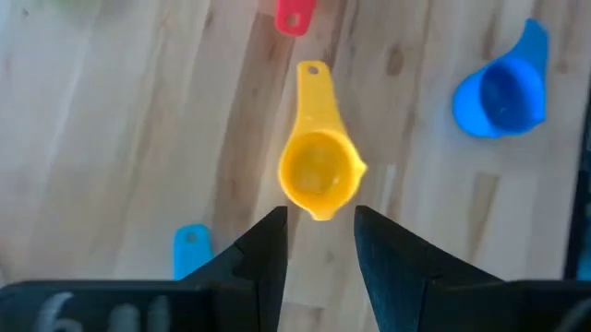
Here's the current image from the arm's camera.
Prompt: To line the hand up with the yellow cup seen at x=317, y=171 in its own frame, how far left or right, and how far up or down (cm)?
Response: The gripper should go 0.9 cm right and 4.8 cm down.

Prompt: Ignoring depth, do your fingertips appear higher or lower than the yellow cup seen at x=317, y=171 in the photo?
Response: The fingertips are lower in the photo.

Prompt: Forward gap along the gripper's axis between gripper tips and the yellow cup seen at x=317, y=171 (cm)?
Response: 17.9 cm in the pointing direction.

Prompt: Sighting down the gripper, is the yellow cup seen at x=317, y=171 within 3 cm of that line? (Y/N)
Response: N

